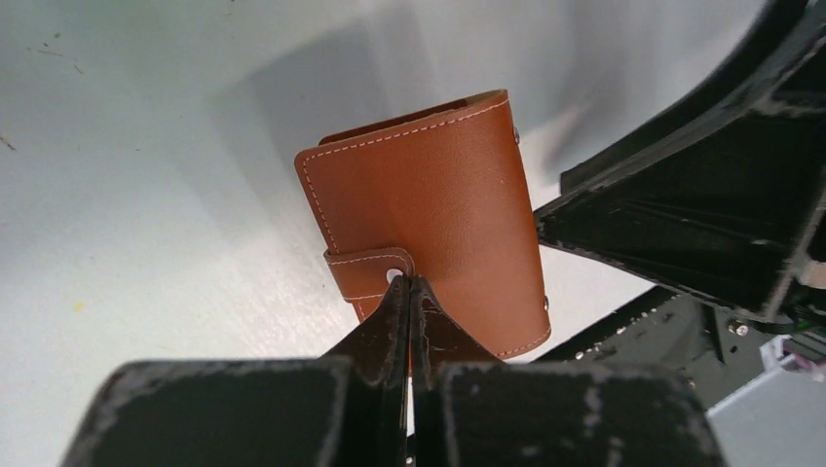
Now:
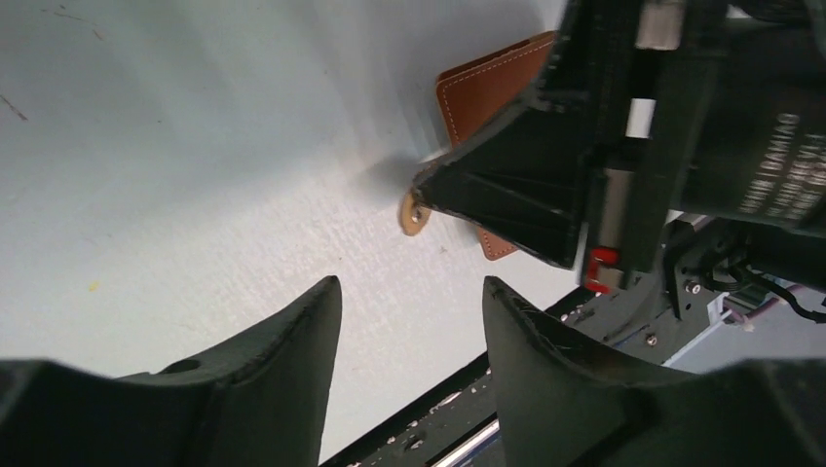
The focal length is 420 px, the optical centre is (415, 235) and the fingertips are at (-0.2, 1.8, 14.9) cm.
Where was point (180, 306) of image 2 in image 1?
[161, 329]
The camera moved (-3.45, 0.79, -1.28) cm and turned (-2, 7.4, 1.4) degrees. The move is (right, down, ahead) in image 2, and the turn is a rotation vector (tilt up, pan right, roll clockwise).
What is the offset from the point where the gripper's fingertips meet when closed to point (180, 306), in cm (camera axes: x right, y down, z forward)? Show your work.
Match in image 1: (161, 329)
Lens distortion: small
Without the rotation = (161, 329) rotated by (2, -7.4, -1.4) degrees = (85, 329)
Disparity in x = 85 − 180 = -95 px
Pixels from centre = 85 − 415 = -330 px
Depth = (focal length × move right − pixels from centre × move ahead) / disparity = (420 × (-3.45) − (-330) × (-1.28)) / (-95) = (-1449 − 422.4) / (-95) = -1871.4 / (-95) = 19.7 cm
Right of the camera = (x − centre x) × depth / focal length = (180 − 415) × 19.7 / 420 = -11.0 cm
Down from the camera = (y − centre y) × depth / focal length = (306 − 235) × 19.7 / 420 = 3.3 cm
Offset = (right, down, depth) − fingertips = (-11.0, 3.3, 19.7) − (-0.2, 1.8, 14.9) = (-10.8, 1.5, 4.8) cm
Between the fingers? no
